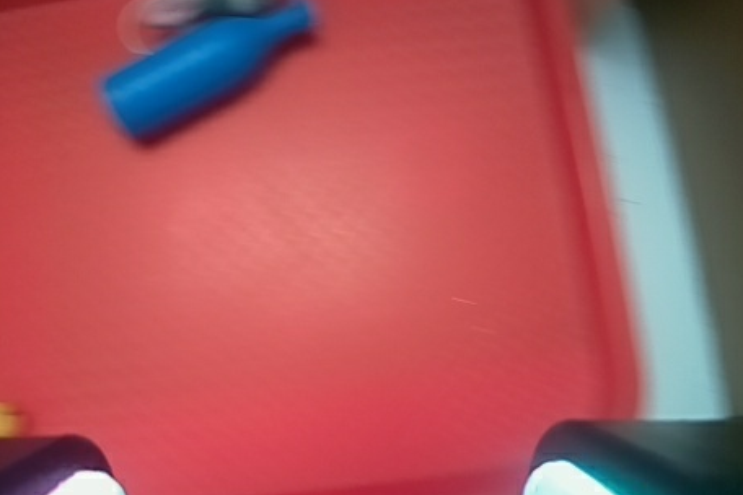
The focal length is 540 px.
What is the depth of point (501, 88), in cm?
28.6
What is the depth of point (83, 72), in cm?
29.2
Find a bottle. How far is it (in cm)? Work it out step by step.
Location: (206, 65)
Endpoints: (114, 116), (312, 6)
Size in the image = √((312 - 114)² + (116 - 6)²) = 227 px
True size ≈ 11.8 cm
Distance from the camera = focal length × true size / size in the image = 540 × 11.8 / 227 = 28.1 cm
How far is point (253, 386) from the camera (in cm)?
27.4
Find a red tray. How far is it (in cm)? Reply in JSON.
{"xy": [318, 311], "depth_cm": 27.8}
